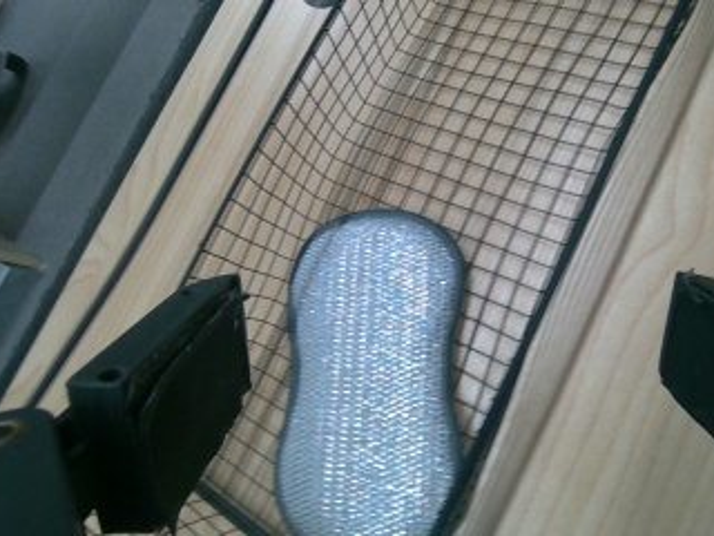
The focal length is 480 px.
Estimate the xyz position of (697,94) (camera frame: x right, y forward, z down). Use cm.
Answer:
(16.8, 22.2, -8.6)

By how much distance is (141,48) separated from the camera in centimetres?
132.2

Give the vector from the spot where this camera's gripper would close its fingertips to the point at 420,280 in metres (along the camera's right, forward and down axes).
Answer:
(0.012, 0.131, 0.000)

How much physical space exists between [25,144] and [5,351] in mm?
584

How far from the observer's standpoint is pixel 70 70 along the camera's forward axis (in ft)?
4.66

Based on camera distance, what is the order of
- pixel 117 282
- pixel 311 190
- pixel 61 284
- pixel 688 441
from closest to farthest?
pixel 688 441 → pixel 311 190 → pixel 117 282 → pixel 61 284

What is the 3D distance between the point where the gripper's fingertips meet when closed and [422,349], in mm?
128

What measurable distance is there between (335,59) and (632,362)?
0.25m

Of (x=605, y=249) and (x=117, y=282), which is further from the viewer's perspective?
(x=117, y=282)

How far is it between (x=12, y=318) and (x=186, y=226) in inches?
44.75

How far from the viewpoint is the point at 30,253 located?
1.28 meters

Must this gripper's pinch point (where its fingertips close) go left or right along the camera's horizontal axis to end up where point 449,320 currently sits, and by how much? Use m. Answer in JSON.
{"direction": "right", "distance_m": 0.025}

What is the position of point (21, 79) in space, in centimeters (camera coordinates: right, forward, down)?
(-98.0, 150.1, -55.5)

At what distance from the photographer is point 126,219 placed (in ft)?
1.20

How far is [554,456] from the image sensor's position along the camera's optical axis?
213 mm

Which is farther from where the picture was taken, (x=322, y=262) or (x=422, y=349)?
(x=322, y=262)

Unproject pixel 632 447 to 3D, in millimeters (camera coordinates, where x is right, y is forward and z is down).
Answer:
(121, 201, 79)

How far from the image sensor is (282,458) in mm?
249

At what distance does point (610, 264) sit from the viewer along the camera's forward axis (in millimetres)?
222

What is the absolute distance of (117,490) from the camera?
6.5cm

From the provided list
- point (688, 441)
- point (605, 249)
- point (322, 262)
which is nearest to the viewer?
point (688, 441)

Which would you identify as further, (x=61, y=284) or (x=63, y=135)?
(x=63, y=135)

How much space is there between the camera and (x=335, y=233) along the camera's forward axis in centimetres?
26.6

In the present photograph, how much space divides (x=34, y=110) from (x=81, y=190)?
366mm

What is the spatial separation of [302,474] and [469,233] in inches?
5.88

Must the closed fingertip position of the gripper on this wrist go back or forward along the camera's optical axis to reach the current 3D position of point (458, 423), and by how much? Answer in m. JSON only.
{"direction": "forward", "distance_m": 0.115}

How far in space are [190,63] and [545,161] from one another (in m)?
0.28
